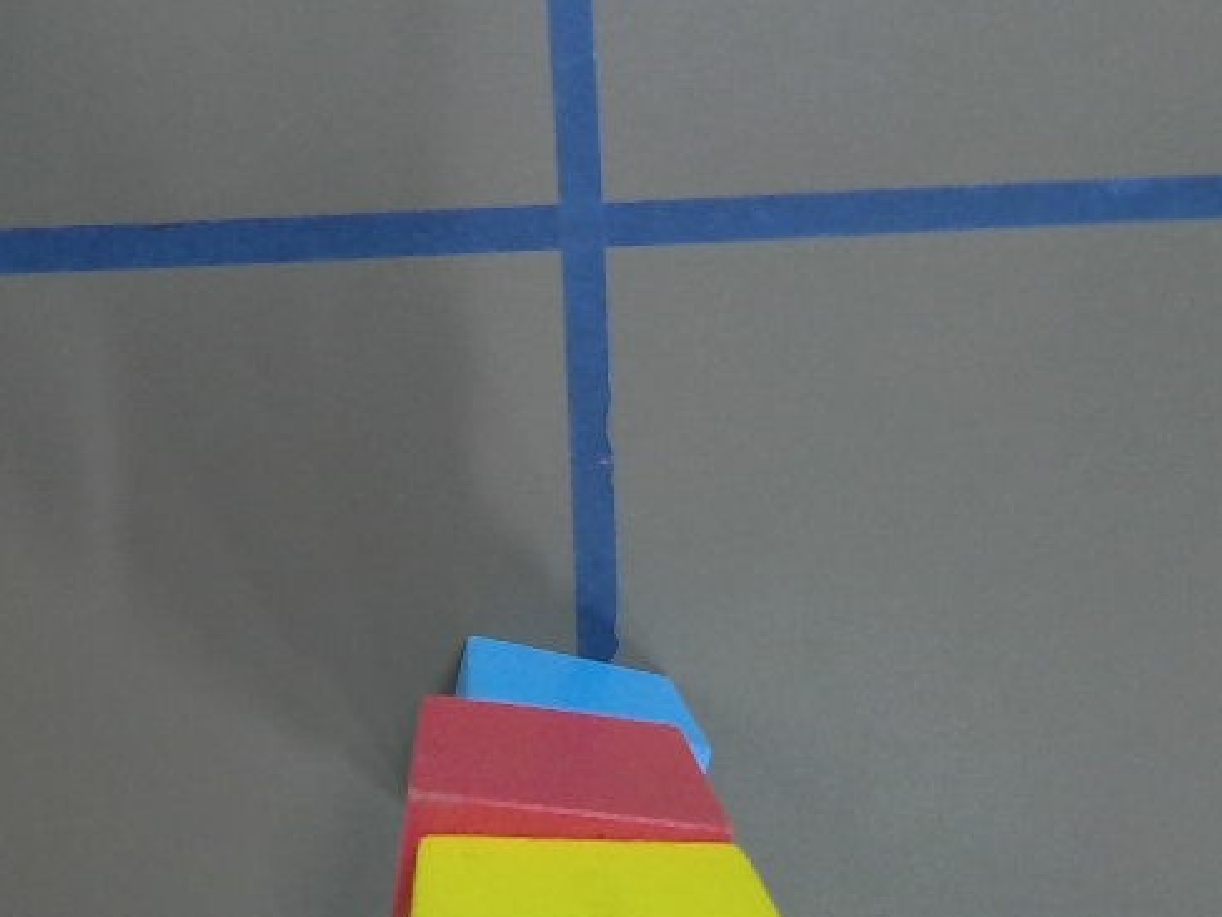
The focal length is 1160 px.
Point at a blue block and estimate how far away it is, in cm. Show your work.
Position in the image: (504, 672)
Edge pixels: (465, 656), (700, 728)
Apparent span = √((700 - 465)² + (728 - 656)²) = 246 px
Actual span ≈ 5.3 cm
Distance = focal length × actual span / apparent span = 1160 × 5.3 / 246 = 25.0 cm
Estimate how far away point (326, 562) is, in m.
0.27
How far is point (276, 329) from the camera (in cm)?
26.2
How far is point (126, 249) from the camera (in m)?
0.26
